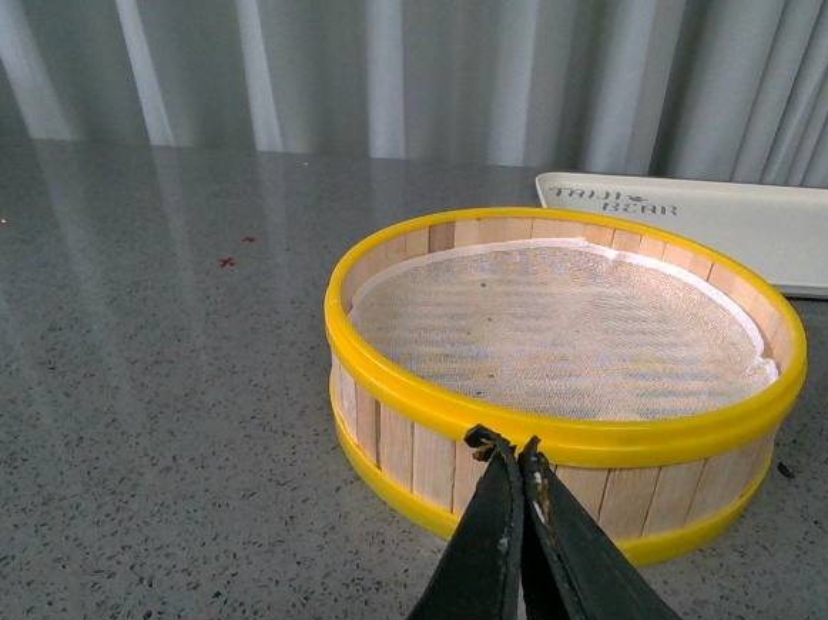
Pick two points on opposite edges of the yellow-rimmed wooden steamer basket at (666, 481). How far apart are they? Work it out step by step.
Actual size ≈ 17.4 cm
Opposite edges: (333, 349), (787, 413)
Apparent size = √((787 - 333)² + (413 - 349)²) = 458 px
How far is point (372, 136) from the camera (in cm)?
71.5
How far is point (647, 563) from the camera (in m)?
0.217
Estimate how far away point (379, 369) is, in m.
0.205
